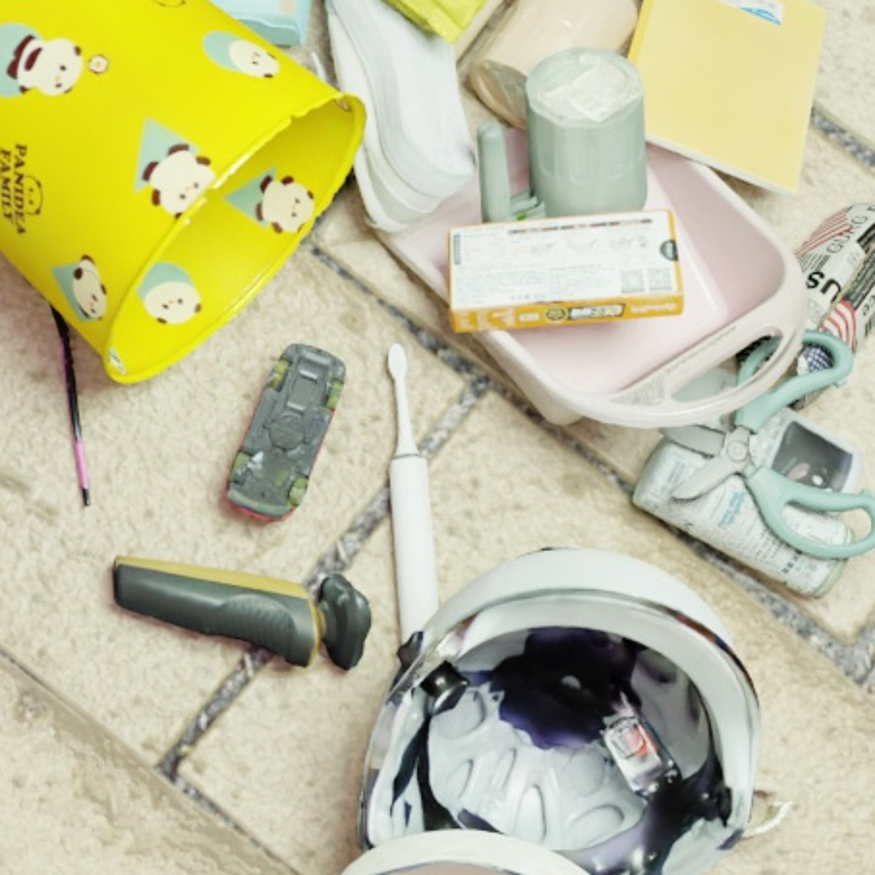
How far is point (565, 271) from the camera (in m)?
1.16
